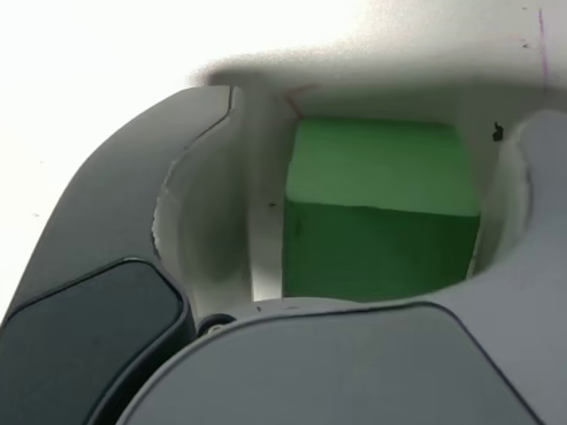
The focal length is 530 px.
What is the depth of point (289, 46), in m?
0.135
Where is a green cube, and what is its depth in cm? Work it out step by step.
Pixel: (382, 207)
Edge pixels: (284, 207), (478, 214)
Size in the image = sqrt((478 - 284)^2 + (214 - 207)^2) = 194 px
Physical size: about 3.8 cm
Depth = focal length * physical size / size in the image = 530 * 3.8 / 194 = 10.4 cm
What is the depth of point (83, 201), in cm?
8.5
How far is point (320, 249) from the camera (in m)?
0.113
